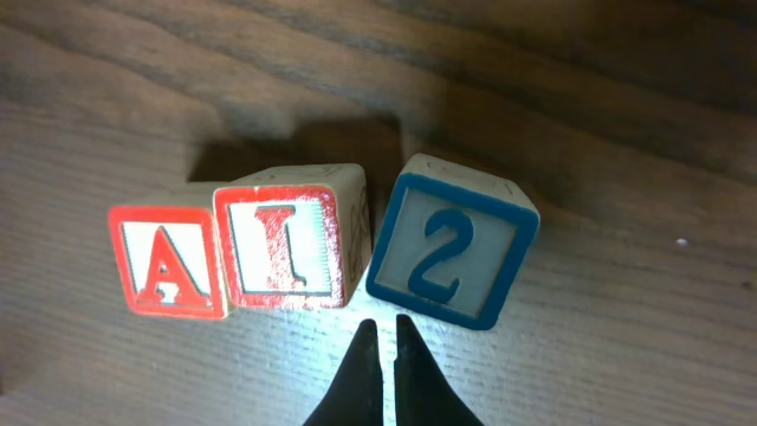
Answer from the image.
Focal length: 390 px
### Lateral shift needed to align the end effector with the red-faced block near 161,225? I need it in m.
left: 0.051m

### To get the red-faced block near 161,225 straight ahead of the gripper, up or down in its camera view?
up

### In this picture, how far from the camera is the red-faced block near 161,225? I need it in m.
0.092m

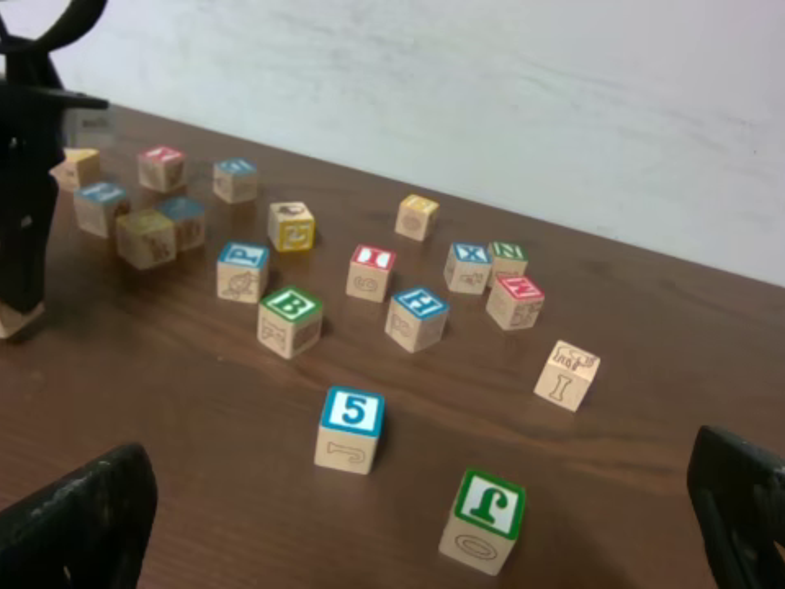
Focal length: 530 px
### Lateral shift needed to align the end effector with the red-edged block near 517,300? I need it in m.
right: 0.080m

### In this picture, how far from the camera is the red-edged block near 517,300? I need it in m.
0.396m

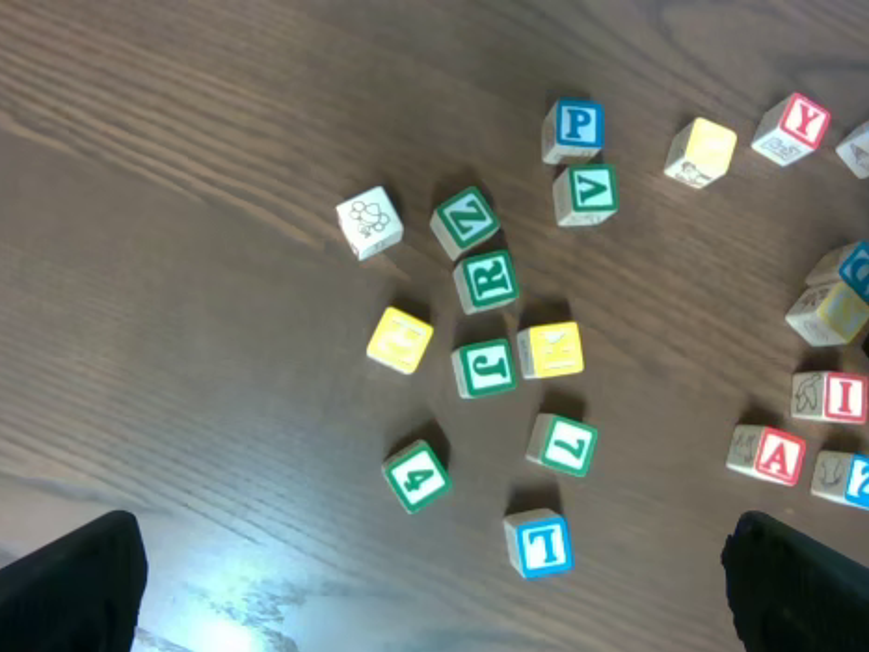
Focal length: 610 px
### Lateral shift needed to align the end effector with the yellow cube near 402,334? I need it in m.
left: 0.016m

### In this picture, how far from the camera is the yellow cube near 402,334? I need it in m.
0.351m

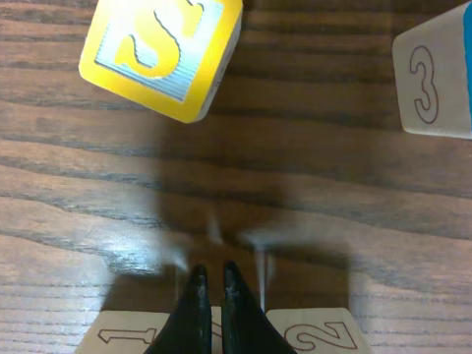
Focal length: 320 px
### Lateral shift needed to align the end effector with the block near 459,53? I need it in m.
right: 0.055m

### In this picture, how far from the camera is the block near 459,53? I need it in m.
0.068m

